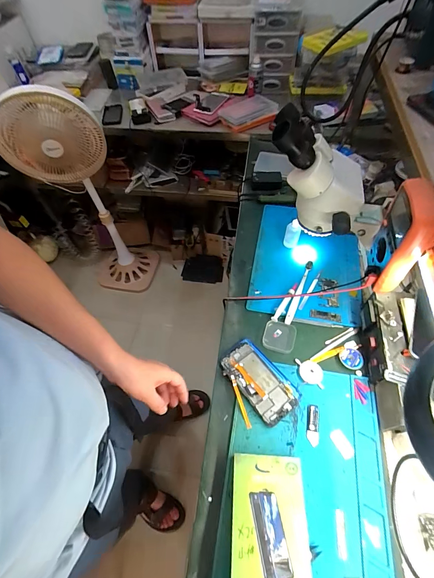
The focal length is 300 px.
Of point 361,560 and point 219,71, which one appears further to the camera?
point 219,71

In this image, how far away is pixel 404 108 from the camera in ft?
1.694

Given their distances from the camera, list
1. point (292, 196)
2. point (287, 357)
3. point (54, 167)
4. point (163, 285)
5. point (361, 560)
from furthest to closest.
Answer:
1. point (163, 285)
2. point (54, 167)
3. point (292, 196)
4. point (287, 357)
5. point (361, 560)

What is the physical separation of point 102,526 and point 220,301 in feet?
4.124

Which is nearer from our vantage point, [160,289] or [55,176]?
[55,176]

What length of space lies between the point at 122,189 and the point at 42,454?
1.163 meters

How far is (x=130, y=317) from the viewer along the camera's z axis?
1.622 m

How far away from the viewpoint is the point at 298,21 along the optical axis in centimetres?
88.8

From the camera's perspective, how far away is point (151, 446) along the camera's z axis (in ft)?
3.761

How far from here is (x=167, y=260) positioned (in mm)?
1690

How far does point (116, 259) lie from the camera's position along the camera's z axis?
165.0 cm

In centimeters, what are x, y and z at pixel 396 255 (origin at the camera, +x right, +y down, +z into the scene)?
(25.7, -4.9, 42.4)

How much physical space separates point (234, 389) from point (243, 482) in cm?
14.8

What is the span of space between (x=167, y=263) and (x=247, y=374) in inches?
47.87

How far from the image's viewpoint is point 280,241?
2.463ft

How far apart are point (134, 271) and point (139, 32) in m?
0.996

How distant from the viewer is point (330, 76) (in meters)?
0.945

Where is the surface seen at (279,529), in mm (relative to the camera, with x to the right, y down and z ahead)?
(89, 343, 420)

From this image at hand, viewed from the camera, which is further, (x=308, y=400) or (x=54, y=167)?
(x=54, y=167)

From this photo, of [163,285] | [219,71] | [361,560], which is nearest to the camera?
[361,560]

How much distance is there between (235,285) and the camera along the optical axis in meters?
0.698

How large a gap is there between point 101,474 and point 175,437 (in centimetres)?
87.0

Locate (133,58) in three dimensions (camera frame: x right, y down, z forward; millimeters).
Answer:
(-307, -852, 1088)
